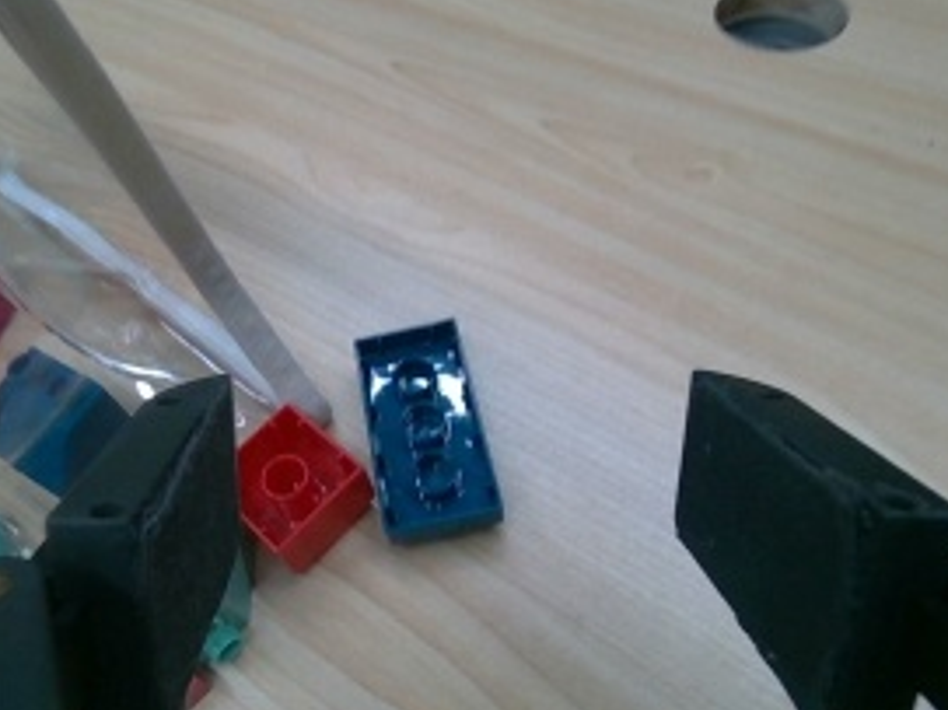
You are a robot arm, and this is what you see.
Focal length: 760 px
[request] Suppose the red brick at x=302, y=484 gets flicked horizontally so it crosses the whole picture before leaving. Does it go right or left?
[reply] Right.
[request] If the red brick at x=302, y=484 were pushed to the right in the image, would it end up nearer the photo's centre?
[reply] Yes.
